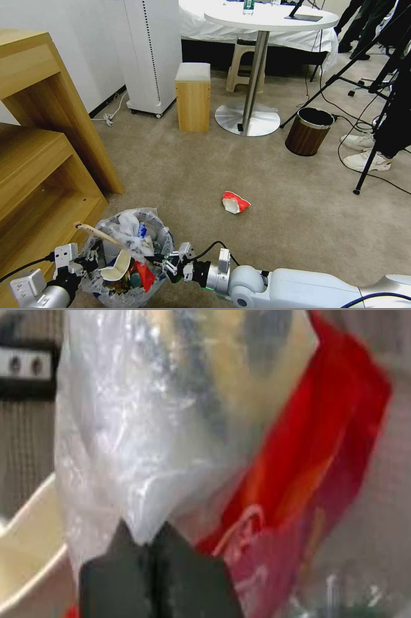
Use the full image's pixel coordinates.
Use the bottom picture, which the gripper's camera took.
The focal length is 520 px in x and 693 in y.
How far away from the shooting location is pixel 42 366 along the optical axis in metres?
0.228

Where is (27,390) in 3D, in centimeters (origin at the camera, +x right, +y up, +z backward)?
(-8.1, 2.6, -22.8)

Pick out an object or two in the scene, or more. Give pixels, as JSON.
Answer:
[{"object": "clear plastic bag", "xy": [181, 355]}]

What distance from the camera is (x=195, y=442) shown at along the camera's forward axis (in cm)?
13.9

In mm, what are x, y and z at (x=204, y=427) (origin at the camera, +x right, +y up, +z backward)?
(-1, 7, -140)

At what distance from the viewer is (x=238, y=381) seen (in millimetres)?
142

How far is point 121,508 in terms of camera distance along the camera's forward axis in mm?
139

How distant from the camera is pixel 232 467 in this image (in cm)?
14.4

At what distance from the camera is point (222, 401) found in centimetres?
14.1

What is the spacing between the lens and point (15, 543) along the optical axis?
0.190 meters

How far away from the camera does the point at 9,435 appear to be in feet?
0.762
